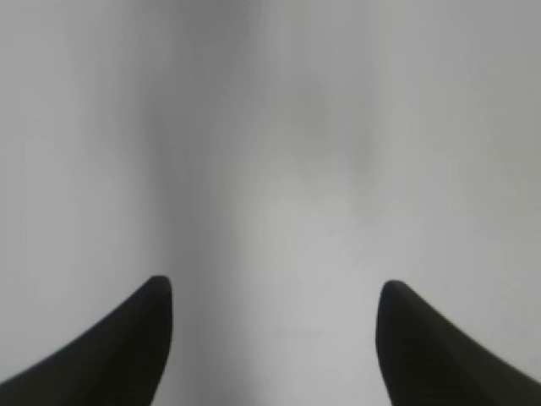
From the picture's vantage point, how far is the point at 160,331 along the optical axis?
0.108 metres

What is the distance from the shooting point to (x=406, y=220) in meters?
0.254

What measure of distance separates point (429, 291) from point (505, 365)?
18.7 centimetres

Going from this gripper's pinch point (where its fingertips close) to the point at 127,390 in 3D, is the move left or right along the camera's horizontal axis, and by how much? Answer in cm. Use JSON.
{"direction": "left", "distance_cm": 3.2}

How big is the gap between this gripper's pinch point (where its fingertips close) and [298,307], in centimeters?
14.8

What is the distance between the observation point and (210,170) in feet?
0.842

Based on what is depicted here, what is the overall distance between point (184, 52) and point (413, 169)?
0.507 ft

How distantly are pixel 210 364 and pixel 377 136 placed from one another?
17.7cm

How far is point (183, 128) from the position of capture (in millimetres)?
255

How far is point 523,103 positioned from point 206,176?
19.2 centimetres

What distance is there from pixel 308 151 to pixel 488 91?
0.109 metres

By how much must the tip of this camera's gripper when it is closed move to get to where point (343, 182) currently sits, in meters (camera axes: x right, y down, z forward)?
(0.042, -0.036, 0.133)

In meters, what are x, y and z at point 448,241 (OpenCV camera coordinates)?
(0.108, 0.032, 0.253)

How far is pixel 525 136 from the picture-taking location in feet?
0.807

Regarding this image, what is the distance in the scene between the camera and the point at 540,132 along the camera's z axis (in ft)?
0.805

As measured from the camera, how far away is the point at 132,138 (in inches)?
10.13

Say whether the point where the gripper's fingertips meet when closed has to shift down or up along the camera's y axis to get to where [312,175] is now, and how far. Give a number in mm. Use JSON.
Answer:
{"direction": "up", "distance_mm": 40}

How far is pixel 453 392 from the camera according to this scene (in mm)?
76

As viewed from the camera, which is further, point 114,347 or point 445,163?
point 445,163

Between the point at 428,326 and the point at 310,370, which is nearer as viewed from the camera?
the point at 428,326

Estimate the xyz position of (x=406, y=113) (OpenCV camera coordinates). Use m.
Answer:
(0.081, -0.045, 0.248)

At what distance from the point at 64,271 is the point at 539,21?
1.059 ft

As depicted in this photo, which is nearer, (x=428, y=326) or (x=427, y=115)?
(x=428, y=326)

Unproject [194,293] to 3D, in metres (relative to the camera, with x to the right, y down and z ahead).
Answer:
(-0.048, 0.066, 0.264)

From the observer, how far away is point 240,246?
0.853 feet
